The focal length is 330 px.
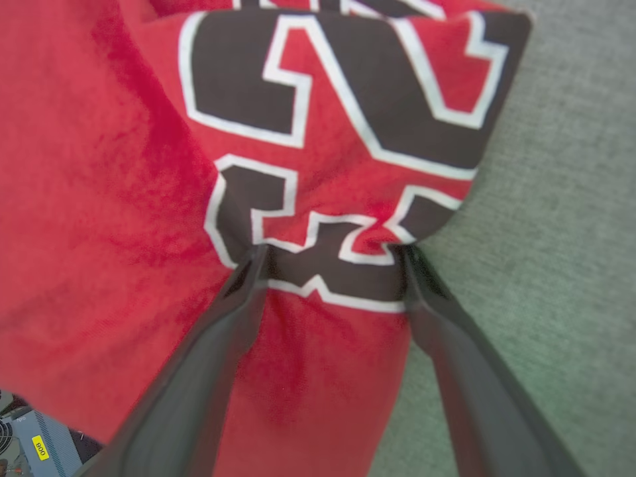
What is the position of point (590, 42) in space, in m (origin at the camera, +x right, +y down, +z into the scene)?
(0.066, -0.047, 0.073)

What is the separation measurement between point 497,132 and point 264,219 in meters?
0.067

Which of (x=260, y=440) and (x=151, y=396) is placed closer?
(x=151, y=396)

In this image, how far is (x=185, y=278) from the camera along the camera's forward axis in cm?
11.3

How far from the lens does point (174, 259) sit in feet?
0.373

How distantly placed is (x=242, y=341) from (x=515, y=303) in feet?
0.242

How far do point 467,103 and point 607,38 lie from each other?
0.042 meters

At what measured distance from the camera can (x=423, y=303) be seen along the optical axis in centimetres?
8.0

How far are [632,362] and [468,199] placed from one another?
0.205 ft

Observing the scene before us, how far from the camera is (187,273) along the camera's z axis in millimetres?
113

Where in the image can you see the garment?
[71,165]

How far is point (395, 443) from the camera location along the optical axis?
104 millimetres

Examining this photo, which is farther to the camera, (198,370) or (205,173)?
(205,173)

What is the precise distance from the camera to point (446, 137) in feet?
0.239

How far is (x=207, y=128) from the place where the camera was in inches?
3.33

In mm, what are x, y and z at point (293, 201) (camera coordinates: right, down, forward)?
(-7, -11, 90)

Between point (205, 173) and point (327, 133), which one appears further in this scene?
point (205, 173)

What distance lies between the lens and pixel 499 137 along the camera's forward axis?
81mm
